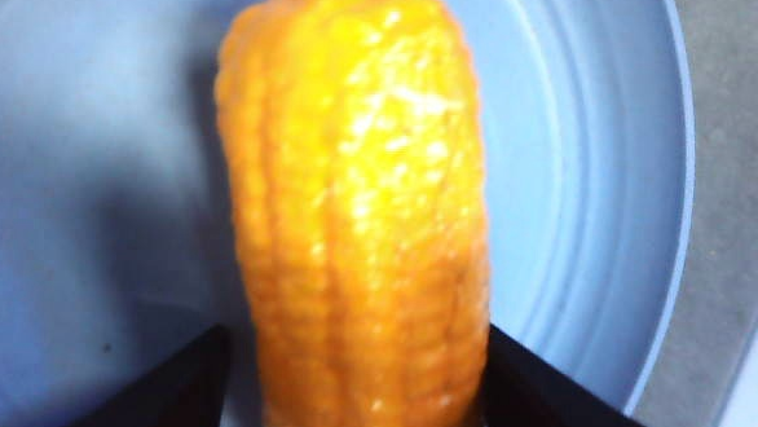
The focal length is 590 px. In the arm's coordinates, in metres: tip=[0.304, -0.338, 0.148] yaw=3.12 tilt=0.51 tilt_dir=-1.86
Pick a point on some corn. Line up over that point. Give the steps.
Corn: pixel (357, 236)
Spot straight below the gripper: (358, 339)
Offset right in the picture ≈ -0.005 m
Offset up in the picture ≈ 0.019 m
Picture right, in the arm's axes = (cos(yaw), sin(yaw)) = (cos(3.12), sin(3.12)) = (-1.000, 0.022)
Picture up, in the arm's axes = (-sin(yaw), cos(yaw)) = (-0.022, -1.000)
Move = offset right × picture right + offset up × picture up = -0.005 × (-1.000, 0.022) + 0.019 × (-0.022, -1.000) = (0.005, -0.019) m
New position = tip + move = (0.304, -0.338) + (0.005, -0.019) = (0.309, -0.357) m
Distance to move = √(0.005² + (-0.019)²) = 0.01965 m
Lined up before moving (within 0.02 m)? 0.01965 < 0.02, so yes
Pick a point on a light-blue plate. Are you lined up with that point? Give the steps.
Light-blue plate: pixel (60, 146)
Spot straight below the gripper: (358, 339)
Offset right in the picture ≈ -0.059 m
Offset up in the picture ≈ 0.039 m
Picture right, in the arm's axes = (cos(yaw), sin(yaw)) = (cos(3.12), sin(3.12)) = (-1.000, 0.022)
Picture up, in the arm's axes = (-sin(yaw), cos(yaw)) = (-0.022, -1.000)
Move = offset right × picture right + offset up × picture up = -0.059 × (-1.000, 0.022) + 0.039 × (-0.022, -1.000) = (0.058, -0.040) m
New position = tip + move = (0.304, -0.338) + (0.058, -0.040) = (0.362, -0.378) m
Distance to move = √(0.058² + (-0.040)²) = 0.070 m
Lined up (within 0.02 m)? 0.070 ≥ 0.02, so no
